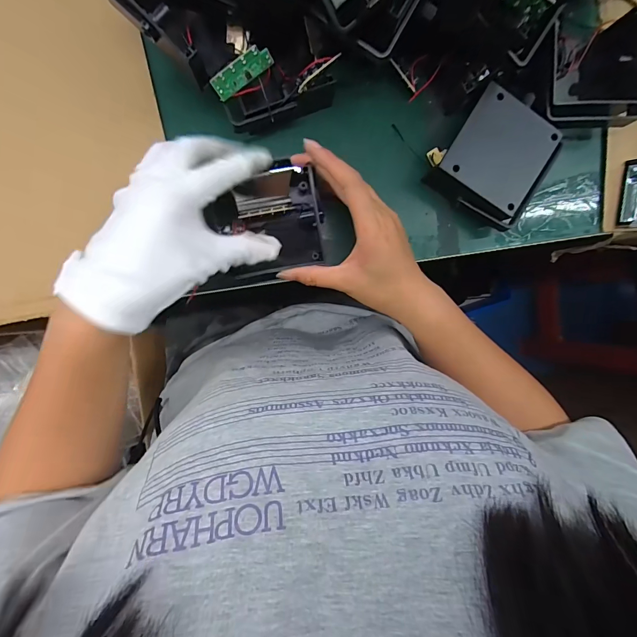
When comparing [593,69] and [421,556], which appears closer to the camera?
[421,556]

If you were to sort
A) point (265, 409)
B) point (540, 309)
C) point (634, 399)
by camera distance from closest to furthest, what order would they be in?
point (265, 409)
point (634, 399)
point (540, 309)

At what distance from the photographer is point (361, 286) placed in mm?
292

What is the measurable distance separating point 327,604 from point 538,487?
12.7cm

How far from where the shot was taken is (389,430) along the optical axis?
215mm

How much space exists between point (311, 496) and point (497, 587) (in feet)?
0.30

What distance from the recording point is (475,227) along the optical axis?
0.35 m

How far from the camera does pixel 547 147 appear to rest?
12.15 inches

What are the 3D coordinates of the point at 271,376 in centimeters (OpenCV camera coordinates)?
(-3.6, 4.4, 26.6)

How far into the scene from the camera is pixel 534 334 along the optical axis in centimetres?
108.0

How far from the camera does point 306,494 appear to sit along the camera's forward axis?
0.627ft

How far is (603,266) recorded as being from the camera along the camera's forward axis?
87.5cm

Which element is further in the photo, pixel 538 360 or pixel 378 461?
pixel 538 360

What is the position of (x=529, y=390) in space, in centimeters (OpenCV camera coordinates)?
(21.0, 7.1, 35.2)

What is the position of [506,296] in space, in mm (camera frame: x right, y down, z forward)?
(575, -66, 1078)

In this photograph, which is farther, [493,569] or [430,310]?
[430,310]

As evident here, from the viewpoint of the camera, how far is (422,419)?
0.722ft

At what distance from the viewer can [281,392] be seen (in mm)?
244

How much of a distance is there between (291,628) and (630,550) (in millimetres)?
157

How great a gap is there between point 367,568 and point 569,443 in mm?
220

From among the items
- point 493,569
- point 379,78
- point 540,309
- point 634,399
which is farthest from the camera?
point 540,309

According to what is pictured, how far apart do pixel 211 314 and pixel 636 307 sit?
0.96 meters

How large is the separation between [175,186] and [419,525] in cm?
24.0
